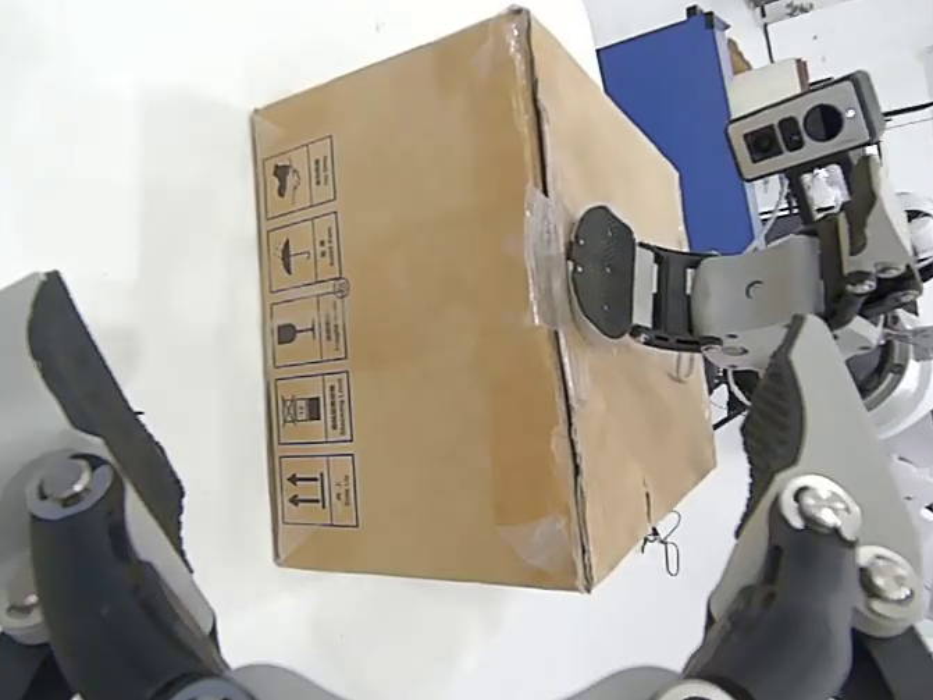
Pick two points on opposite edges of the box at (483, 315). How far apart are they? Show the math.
True size ≈ 24.1 cm
Edges: (469, 25), (497, 585)
Apparent size = sqrt((497 - 469)^2 + (585 - 25)^2) = 561 px
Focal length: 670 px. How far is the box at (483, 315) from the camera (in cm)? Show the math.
Depth = focal length * true size / apparent size = 670 * 24.1 / 561 = 28.8 cm
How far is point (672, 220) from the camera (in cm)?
47.0
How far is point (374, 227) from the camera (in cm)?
31.2
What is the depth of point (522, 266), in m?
0.276
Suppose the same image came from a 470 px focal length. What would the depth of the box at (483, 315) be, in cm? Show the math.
Depth = focal length * true size / apparent size = 470 * 24.1 / 561 = 20.2 cm
